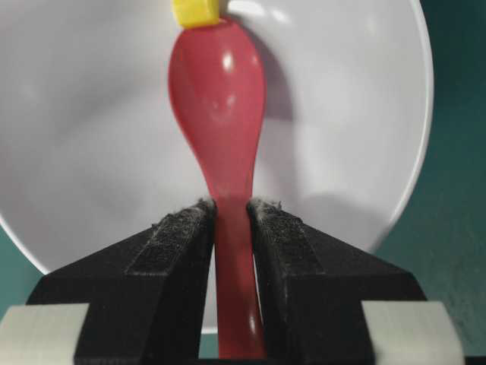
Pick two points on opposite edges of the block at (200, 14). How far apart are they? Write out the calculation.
Actual size ≈ 1.7 cm
Edge pixels: (174, 14), (219, 14)
Apparent size = 219 − 174 = 45 px
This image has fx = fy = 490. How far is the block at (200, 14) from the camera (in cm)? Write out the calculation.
Distance from the camera = focal length × actual size ÷ apparent size = 490 × 1.7 ÷ 45 = 18.5 cm
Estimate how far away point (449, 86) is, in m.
0.203
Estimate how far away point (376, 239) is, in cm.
16.3
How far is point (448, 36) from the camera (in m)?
0.200
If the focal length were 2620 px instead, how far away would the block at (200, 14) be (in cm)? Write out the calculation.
Distance from the camera = focal length × actual size ÷ apparent size = 2620 × 1.7 ÷ 45 = 99.0 cm
